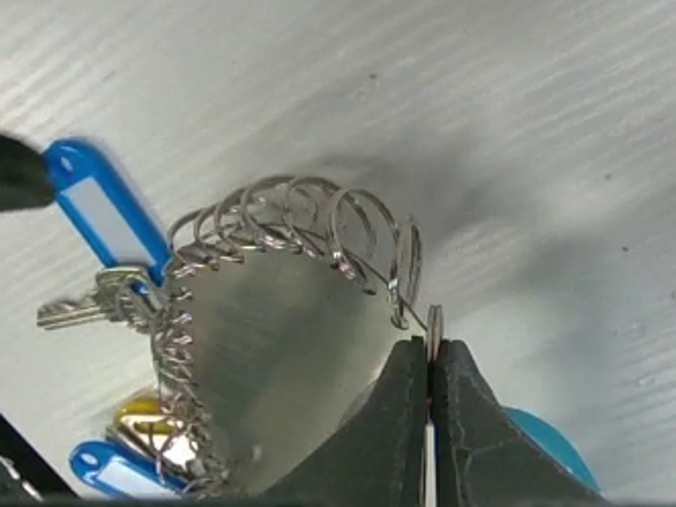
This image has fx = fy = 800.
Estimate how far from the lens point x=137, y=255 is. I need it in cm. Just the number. 23.4
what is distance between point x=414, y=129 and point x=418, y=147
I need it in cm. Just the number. 0.4
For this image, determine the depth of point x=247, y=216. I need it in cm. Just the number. 20.7
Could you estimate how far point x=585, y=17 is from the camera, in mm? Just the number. 159
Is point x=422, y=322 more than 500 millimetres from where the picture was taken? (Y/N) N
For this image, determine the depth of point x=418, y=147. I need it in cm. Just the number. 18.6
